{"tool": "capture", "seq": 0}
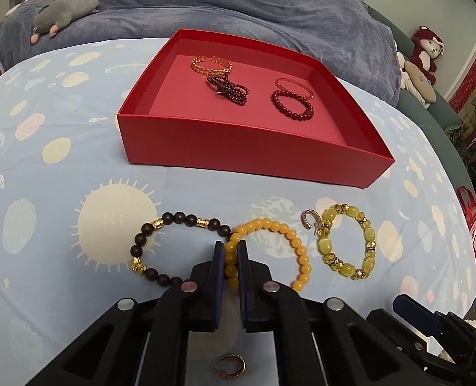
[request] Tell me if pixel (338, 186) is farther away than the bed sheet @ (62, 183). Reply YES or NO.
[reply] YES
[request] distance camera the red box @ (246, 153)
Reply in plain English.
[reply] Estimated at 0.148 m.
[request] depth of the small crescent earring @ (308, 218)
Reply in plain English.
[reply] Roughly 0.164 m.
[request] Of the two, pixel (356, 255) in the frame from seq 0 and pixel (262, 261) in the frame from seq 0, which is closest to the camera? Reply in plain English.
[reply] The closer one is pixel (262, 261) in the frame from seq 0.
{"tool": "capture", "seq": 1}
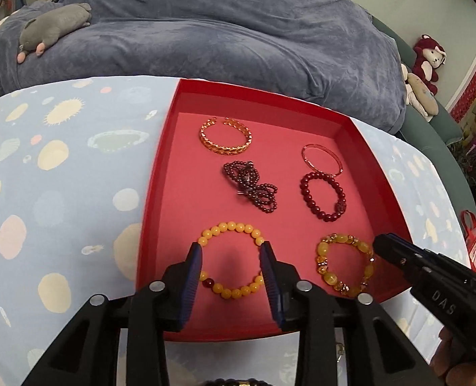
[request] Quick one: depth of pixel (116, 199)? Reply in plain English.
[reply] About 0.160 m.
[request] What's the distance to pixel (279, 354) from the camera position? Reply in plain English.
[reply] Its depth is about 0.122 m.
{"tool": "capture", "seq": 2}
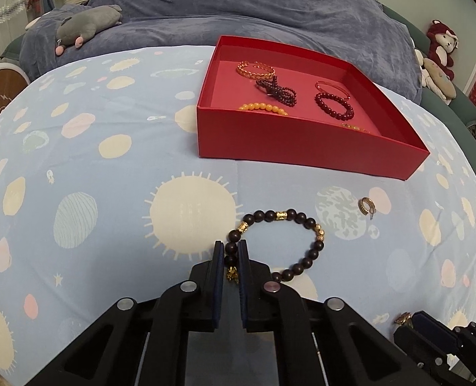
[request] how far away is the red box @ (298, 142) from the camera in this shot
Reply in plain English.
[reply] It's about 0.153 m away.
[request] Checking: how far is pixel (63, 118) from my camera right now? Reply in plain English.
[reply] It's 0.188 m away.
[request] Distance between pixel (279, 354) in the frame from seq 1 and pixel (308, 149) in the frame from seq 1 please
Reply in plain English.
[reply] Estimated: 0.239 m.
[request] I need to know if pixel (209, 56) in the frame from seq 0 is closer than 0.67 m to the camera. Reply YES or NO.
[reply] YES
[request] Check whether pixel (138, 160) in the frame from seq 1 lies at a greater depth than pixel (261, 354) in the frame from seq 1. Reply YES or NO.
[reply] YES
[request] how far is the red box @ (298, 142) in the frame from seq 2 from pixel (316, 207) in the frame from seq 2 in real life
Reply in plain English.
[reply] Roughly 0.053 m in a straight line.
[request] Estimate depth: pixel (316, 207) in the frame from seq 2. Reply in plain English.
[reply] Estimated at 0.155 m.
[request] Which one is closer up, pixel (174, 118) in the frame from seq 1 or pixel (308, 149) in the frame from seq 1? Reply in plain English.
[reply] That would be pixel (174, 118) in the frame from seq 1.
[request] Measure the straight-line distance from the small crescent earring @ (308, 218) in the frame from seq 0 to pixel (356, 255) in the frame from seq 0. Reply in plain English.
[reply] The distance is about 0.058 m.
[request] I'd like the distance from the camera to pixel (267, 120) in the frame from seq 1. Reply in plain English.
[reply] 0.263 m from the camera.
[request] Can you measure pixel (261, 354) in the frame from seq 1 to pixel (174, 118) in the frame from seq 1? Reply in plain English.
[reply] It comes to 0.230 m.
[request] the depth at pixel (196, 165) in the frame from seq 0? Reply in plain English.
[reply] Pixel (196, 165) in the frame from seq 0 sits about 0.157 m away.
